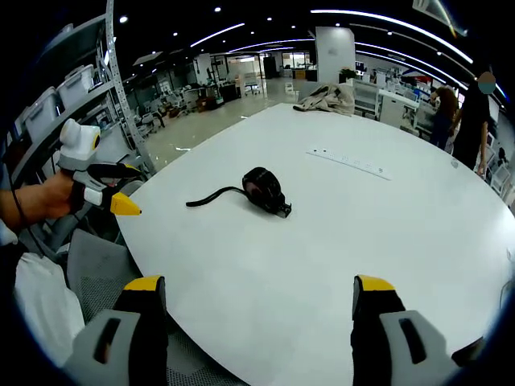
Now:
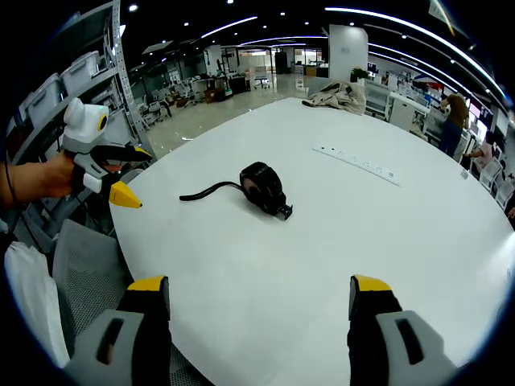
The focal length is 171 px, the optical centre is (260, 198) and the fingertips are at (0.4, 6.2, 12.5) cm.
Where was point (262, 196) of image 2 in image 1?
[263, 196]
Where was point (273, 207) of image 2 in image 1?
[274, 206]
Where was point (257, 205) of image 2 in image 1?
[259, 206]
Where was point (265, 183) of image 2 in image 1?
[265, 185]
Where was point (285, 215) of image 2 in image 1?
[285, 213]
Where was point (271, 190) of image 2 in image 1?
[271, 191]
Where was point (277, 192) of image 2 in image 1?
[276, 193]
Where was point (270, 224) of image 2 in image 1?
[272, 223]
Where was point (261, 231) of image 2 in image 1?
[264, 231]
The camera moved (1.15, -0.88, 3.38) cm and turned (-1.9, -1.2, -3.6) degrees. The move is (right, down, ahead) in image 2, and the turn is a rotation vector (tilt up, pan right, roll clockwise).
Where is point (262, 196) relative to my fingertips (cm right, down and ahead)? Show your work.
Same point in image 1: (263, 196)
Lens distortion: small
Corrected for the turn = (263, 196) rotated by (1.9, 1.2, 3.6) degrees = (267, 191)
Shift in x = 267 - 262 = 5 px, too small to triangulate
Depth ≈ 30.9 cm
Right of the camera = (x - centre x) * depth / focal length = (262 - 260) * 30.9 / 171 = 0.4 cm
Down from the camera = (y - centre y) * depth / focal length = (196 - 198) * 30.9 / 171 = -0.4 cm
Offset = (right, down, depth) - fingertips = (0.4, -0.4, 30.9) - (0.4, 6.2, 12.5) = (0.0, -6.6, 18.4) cm
Between the fingers? no
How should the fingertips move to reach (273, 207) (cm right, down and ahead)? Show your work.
Same point in image 1: (274, 206)
Lens distortion: small
Corrected for the turn = (274, 206) rotated by (1.9, 1.2, 3.6) degrees = (277, 201)
Shift in y = 201 - 207 = -6 px, too small to triangulate
Depth ≈ 31.6 cm
Right of the camera = (x - centre x) * depth / focal length = (273 - 260) * 31.6 / 171 = 2.4 cm
Down from the camera = (y - centre y) * depth / focal length = (207 - 198) * 31.6 / 171 = 1.7 cm
Offset = (right, down, depth) - fingertips = (2.4, 1.7, 31.6) - (0.4, 6.2, 12.5) = (2.0, -4.5, 19.1) cm
Between the fingers? no
